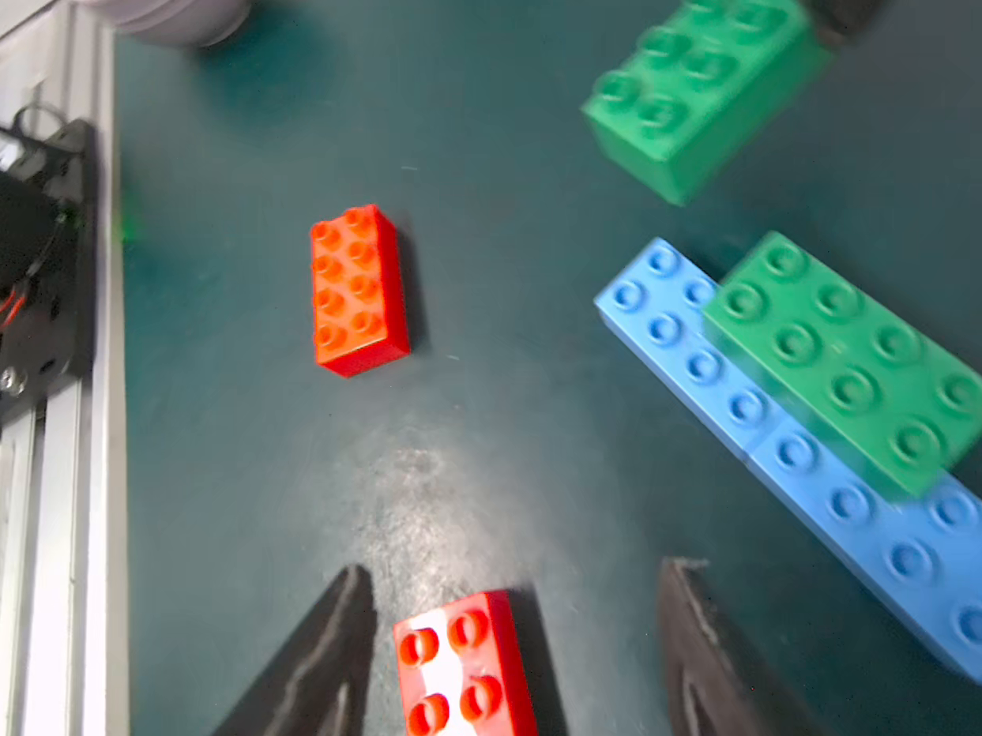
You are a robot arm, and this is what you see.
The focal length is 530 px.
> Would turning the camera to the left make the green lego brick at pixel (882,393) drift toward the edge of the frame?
Yes.
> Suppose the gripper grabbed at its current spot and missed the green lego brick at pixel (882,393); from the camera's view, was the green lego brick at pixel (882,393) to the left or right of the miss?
Right.
